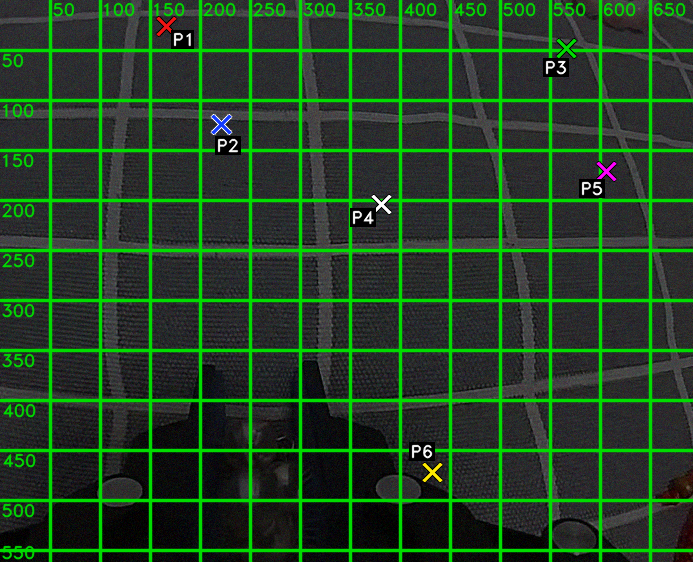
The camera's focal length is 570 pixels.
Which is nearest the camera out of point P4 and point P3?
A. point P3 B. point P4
B.
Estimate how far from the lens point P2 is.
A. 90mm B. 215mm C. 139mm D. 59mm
C.
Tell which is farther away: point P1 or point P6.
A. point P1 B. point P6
A.
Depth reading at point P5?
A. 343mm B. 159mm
B.
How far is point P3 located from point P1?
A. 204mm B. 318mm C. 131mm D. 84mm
C.
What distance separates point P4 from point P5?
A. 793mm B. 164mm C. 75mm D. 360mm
C.
